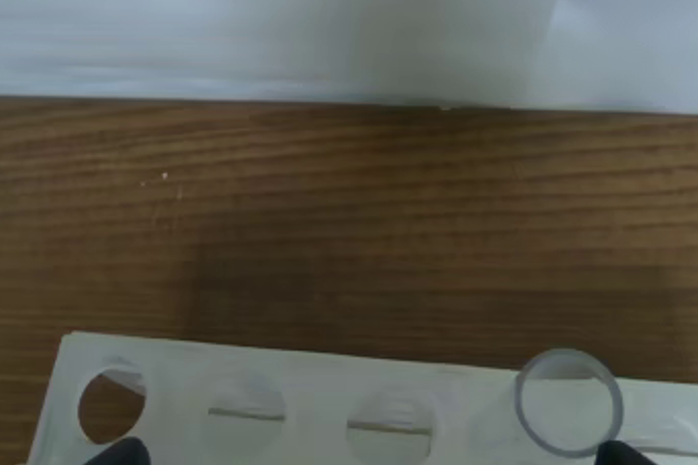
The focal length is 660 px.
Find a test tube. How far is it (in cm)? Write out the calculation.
Location: (545, 427)
Edge pixels: (513, 386), (585, 458)
Size in the image = sqrt((585 - 513)^2 + (458 - 386)^2) = 102 px
Actual size: about 2.0 cm
Distance from the camera = focal length * actual size / size in the image = 660 * 2.0 / 102 = 12.9 cm
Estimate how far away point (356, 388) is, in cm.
14.6
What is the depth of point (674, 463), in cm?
13.4
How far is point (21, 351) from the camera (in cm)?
24.7
